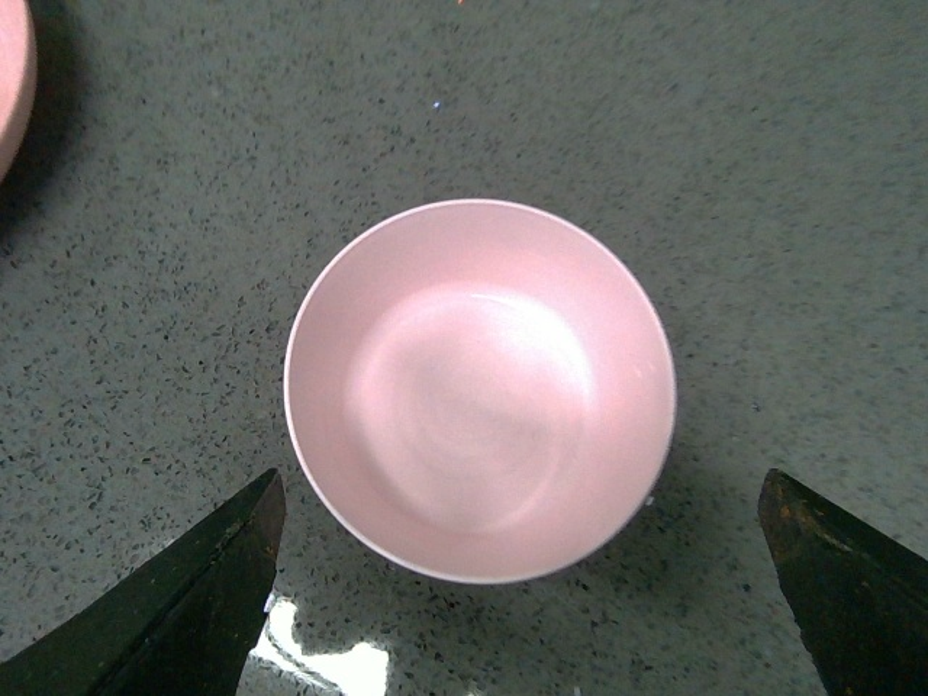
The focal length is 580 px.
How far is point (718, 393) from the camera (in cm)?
22.7
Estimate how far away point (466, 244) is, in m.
0.206
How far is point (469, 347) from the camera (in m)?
0.222
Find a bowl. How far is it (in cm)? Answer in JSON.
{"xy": [482, 387], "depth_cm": 22.0}
